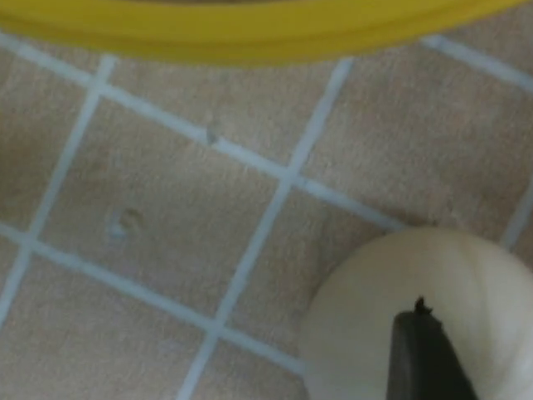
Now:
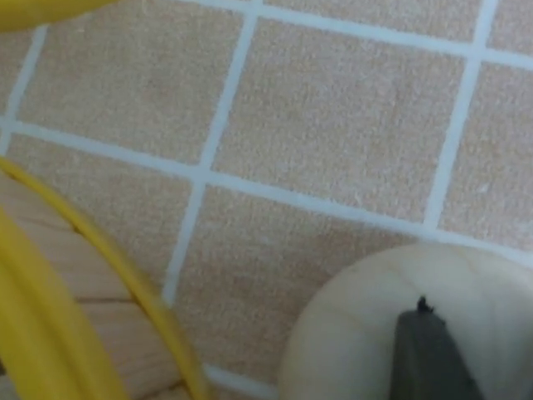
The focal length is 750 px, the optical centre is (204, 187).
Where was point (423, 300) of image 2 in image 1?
on the gripper
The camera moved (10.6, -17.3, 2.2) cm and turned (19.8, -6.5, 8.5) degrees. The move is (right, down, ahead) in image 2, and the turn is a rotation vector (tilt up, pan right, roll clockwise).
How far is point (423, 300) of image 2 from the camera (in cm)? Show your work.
Same point in image 1: it moves with the camera, so can't triangulate
Estimated depth ≈ 11.9 cm
